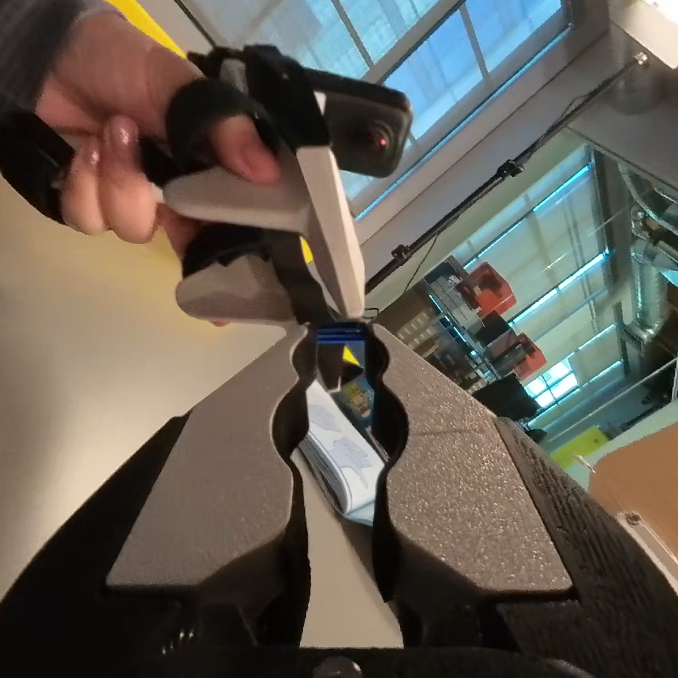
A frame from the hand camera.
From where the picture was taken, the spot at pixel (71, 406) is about 20.0 cm away.
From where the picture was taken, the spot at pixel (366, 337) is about 13.0 cm away.
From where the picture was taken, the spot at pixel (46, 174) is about 18.8 cm away.
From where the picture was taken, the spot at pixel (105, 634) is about 5.6 cm away.
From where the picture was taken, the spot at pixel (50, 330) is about 22.2 cm away.
